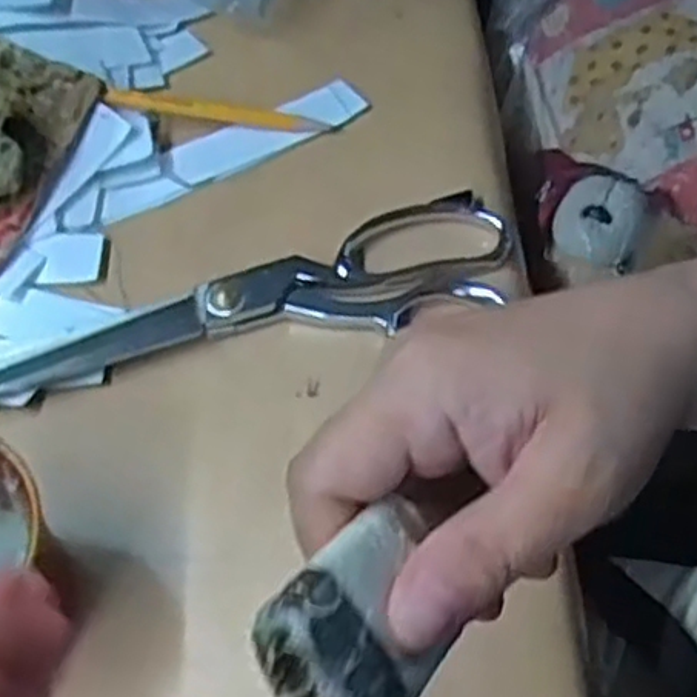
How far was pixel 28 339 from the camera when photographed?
0.421 meters

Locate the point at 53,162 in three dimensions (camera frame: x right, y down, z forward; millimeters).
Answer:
(-128, -81, 456)

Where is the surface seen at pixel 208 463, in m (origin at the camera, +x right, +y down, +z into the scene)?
(-0.052, 0.044, 0.383)

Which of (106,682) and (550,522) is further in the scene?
(106,682)

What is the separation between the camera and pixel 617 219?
45.3cm

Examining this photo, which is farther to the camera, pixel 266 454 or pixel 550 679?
pixel 266 454

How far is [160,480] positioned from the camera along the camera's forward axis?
384mm

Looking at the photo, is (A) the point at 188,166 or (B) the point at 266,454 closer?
(B) the point at 266,454

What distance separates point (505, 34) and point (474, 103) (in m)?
0.068

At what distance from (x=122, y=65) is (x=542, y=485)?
365mm

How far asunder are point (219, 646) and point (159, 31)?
0.316 meters

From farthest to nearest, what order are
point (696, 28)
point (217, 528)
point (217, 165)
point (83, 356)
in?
point (696, 28) > point (217, 165) > point (83, 356) > point (217, 528)

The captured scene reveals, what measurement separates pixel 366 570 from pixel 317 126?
0.306m

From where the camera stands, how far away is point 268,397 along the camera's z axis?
0.403m

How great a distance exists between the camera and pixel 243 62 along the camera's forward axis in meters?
0.515

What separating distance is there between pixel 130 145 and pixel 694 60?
285mm

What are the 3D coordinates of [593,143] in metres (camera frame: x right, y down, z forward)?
(0.128, -0.106, 0.518)

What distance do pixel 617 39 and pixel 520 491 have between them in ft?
1.269

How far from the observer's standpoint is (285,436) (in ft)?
1.283

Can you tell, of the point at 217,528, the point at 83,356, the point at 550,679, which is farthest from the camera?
the point at 83,356

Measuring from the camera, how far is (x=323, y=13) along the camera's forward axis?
52.1 cm

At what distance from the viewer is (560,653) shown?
1.081 ft

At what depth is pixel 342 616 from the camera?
203 millimetres
